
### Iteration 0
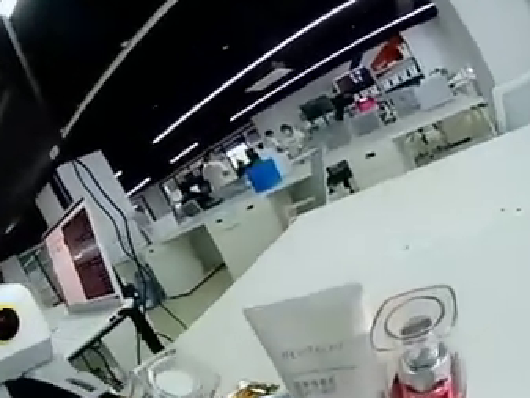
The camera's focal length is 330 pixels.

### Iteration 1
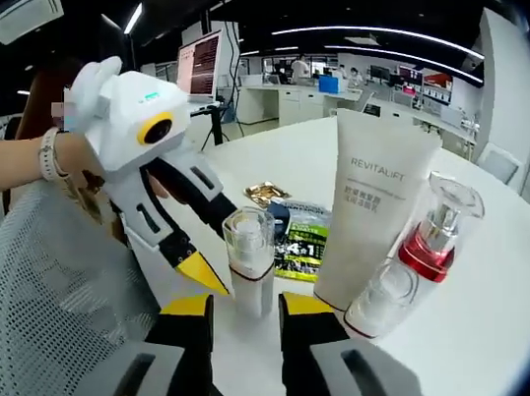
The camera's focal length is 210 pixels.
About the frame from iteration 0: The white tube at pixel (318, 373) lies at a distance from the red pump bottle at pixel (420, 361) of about 0.05 m.

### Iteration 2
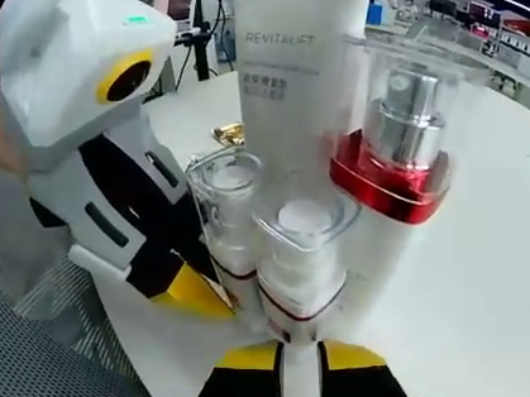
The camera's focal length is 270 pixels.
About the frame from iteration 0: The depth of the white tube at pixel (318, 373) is 0.14 m.

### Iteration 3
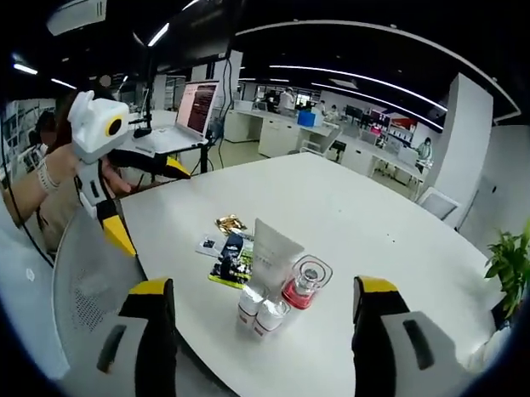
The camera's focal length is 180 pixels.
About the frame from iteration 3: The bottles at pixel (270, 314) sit 0.16 m from the camera.
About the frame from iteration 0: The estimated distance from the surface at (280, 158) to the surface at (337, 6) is 2.64 m.
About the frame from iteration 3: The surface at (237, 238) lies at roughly 0.41 m from the camera.
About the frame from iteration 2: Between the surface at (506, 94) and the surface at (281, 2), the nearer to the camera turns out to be the surface at (281, 2).
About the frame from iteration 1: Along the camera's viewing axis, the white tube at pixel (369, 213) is 0.11 m out.
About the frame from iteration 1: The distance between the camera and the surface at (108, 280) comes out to 0.18 m.
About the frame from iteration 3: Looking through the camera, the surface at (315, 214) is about 0.55 m away.
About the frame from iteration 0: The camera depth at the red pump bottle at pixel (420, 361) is 0.11 m.
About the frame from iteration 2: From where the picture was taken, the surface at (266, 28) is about 0.08 m away.
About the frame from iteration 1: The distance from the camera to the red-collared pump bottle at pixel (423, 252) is 0.09 m.
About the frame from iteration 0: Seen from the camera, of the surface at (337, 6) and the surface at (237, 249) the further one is the surface at (337, 6).
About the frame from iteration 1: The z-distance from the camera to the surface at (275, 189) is 0.39 m.
